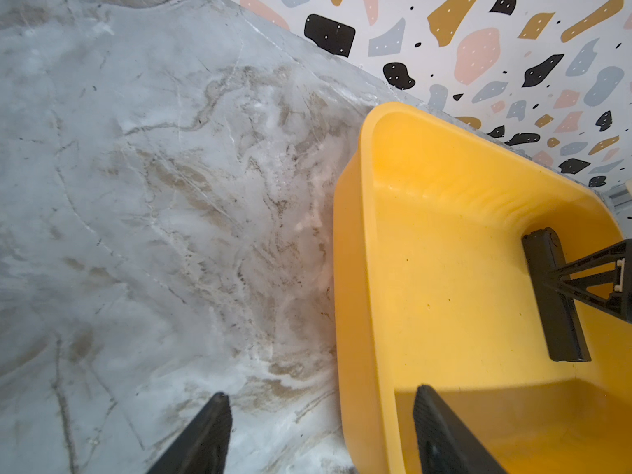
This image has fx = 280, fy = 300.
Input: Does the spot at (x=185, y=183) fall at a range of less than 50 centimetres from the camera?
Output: yep
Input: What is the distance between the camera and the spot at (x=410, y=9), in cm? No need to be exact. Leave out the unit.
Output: 29
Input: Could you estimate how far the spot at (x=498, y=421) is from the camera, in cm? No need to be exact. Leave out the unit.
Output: 22
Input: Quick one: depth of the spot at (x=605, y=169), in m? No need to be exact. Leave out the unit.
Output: 0.52
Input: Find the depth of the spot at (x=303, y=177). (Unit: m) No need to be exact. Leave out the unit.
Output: 0.23
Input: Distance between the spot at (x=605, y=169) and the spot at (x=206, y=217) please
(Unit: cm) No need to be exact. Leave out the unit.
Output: 71
